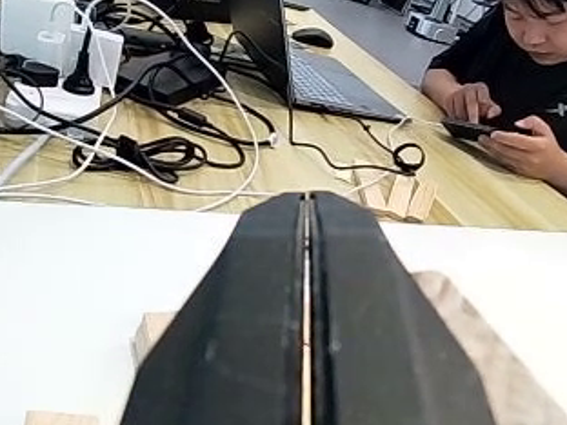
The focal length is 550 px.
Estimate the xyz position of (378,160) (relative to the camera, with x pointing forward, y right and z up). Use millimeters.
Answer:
(791, 139, 76)

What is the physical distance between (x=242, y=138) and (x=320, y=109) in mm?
235

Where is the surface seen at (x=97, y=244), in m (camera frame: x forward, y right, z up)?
(0.444, -0.147, -0.025)

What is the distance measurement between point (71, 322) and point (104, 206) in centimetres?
14.5

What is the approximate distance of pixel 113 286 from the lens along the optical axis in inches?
16.18

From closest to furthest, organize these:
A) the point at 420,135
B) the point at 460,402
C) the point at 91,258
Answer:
the point at 460,402 → the point at 91,258 → the point at 420,135

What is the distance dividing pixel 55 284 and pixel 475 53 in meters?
0.987

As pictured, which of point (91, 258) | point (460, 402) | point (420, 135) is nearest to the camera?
point (460, 402)

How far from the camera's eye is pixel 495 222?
71.6cm

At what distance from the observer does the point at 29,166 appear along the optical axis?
0.521m

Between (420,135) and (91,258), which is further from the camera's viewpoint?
(420,135)

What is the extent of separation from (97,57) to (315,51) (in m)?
0.722

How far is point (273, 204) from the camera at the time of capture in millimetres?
90

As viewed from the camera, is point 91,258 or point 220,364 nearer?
point 220,364

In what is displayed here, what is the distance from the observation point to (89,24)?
0.619 metres

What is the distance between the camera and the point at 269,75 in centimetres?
95.0

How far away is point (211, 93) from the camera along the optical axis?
0.810m

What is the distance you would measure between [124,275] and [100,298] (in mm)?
32

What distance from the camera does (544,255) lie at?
65.8cm

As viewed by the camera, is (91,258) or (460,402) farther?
(91,258)

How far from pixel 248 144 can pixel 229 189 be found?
121mm

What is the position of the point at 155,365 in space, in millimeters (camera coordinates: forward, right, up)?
(66, -15, -18)

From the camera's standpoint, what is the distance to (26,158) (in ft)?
1.719
